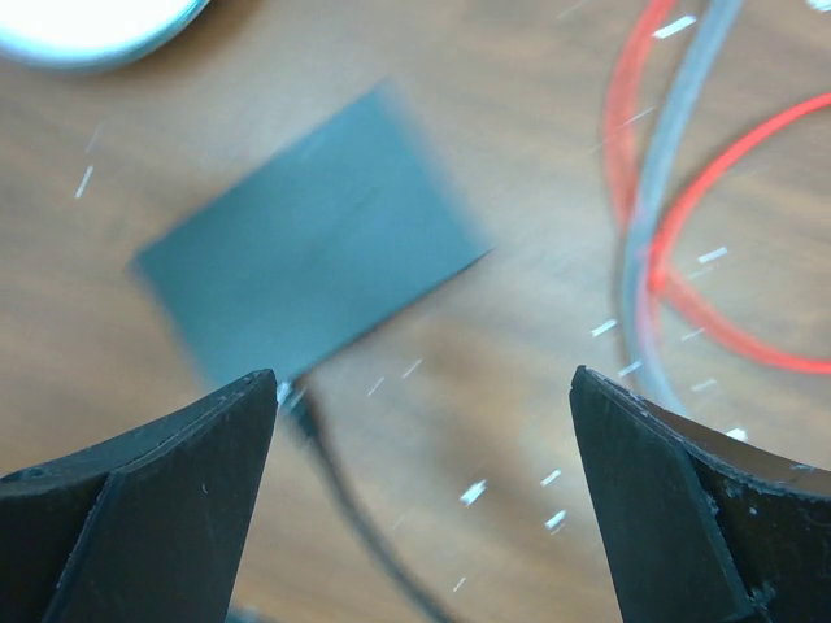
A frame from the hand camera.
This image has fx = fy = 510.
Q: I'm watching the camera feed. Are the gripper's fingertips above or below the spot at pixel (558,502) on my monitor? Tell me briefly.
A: In the picture, the gripper's fingertips are above the spot at pixel (558,502).
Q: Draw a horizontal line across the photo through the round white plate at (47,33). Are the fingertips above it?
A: No.
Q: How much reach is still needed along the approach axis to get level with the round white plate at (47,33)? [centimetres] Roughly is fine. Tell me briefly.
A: Estimated 21 centimeters.
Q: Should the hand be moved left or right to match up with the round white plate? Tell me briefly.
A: Hmm, left.
